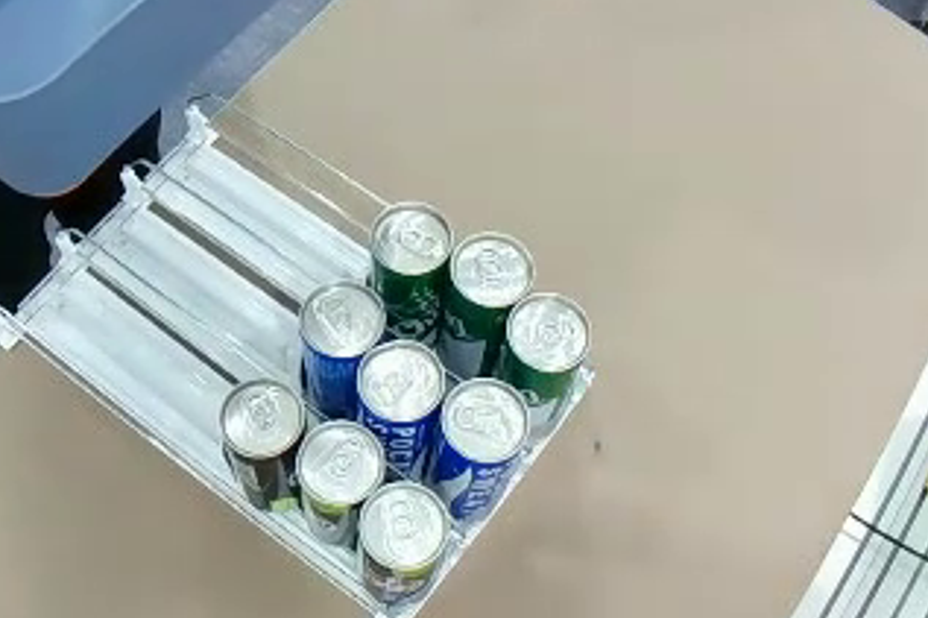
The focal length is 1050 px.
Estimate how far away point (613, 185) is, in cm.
81.5
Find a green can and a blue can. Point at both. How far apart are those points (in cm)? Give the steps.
Green can: at (411, 241), depth: about 64.2 cm
Blue can: at (484, 417), depth: about 59.7 cm
Offset across the image: about 11.3 cm
Depth offset = 64.2 - 59.7 = 4.5 cm
Total distance = sqrt(offset across the image^2 + depth offset^2) = sqrt(11.3^2 + 4.5^2) = 12.2 cm
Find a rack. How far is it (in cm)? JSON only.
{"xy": [171, 306], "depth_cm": 78.4}
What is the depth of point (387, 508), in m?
0.595
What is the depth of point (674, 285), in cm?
78.1
